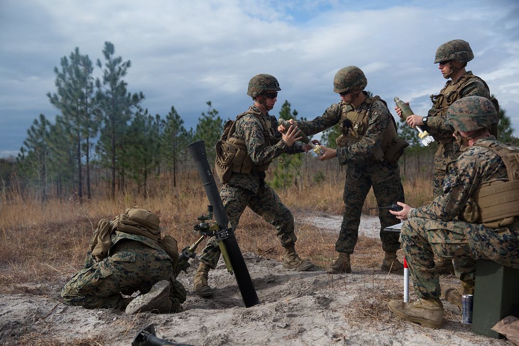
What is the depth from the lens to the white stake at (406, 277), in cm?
306.8
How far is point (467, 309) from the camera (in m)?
2.80
